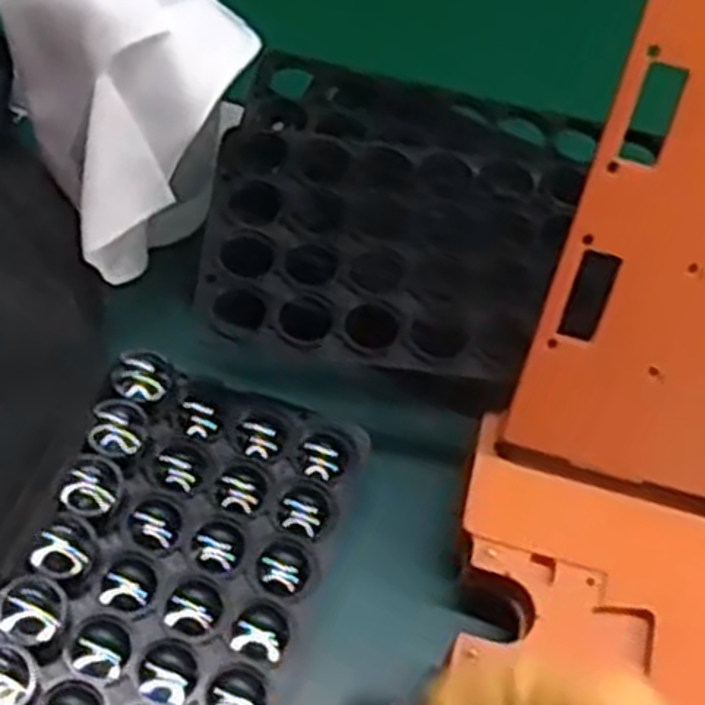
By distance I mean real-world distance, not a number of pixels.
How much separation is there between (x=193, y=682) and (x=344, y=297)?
14.3cm

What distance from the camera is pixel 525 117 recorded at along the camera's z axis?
46.6cm

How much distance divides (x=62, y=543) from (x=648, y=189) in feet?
0.724

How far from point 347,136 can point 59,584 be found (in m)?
0.207

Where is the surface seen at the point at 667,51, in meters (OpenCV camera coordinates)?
(0.094, -0.091, 0.351)

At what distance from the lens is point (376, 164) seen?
43.4 cm

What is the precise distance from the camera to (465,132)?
462mm

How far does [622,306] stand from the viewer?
37.7 centimetres

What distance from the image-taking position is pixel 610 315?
37.9 cm

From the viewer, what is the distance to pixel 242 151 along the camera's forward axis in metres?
0.433

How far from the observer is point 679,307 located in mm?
376

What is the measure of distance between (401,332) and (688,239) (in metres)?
0.099

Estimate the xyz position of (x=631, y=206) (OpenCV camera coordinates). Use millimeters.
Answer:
(87, -46, 367)

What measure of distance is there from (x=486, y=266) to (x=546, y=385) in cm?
5.4

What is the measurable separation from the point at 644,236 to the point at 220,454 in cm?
16.3

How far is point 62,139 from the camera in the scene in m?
0.415

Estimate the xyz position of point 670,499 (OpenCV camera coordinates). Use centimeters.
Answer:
(10.9, 5.1, 40.3)

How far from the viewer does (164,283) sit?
460 mm
